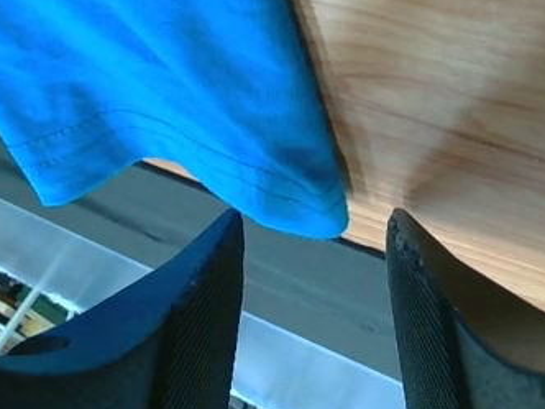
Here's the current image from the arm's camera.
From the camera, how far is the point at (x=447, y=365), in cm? 8.1
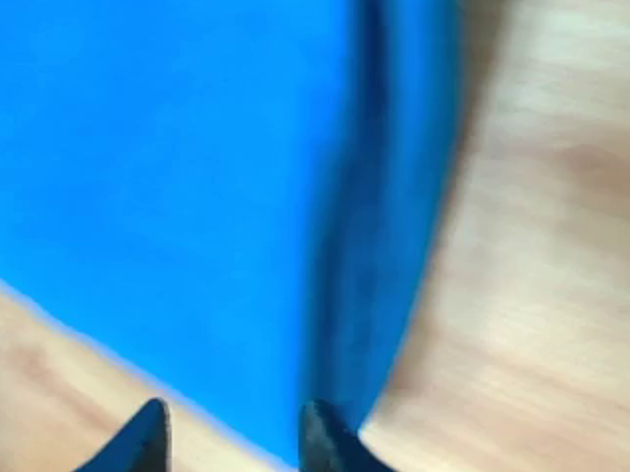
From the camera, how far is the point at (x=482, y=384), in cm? 19.9
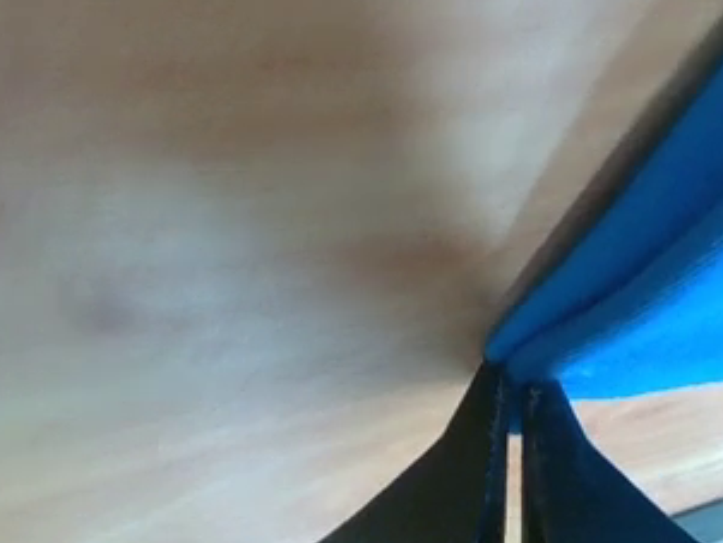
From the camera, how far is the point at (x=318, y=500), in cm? 18.7
